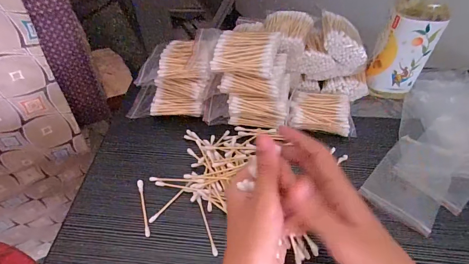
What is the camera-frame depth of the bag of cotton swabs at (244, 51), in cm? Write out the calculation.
Edge pixels: (213, 54), (276, 54)
True size across the line of sight: about 7.4 cm
Apparent size = 276 - 213 = 63 px
Focal length: about 310 px
Depth = focal length * true size / apparent size = 310 * 7.4 / 63 = 36.4 cm
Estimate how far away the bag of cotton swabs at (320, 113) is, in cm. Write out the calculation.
Edge pixels: (289, 106), (350, 116)
True size across the line of sight: about 8.3 cm
Apparent size = sqrt((350 - 289)^2 + (116 - 106)^2) = 62 px
Depth = focal length * true size / apparent size = 310 * 8.3 / 62 = 41.5 cm
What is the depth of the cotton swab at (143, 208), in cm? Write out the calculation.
Edge pixels: (139, 179), (148, 237)
True size across the line of sight: about 6.5 cm
Apparent size = sqrt((148 - 139)^2 + (237 - 179)^2) = 59 px
Depth = focal length * true size / apparent size = 310 * 6.5 / 59 = 34.2 cm
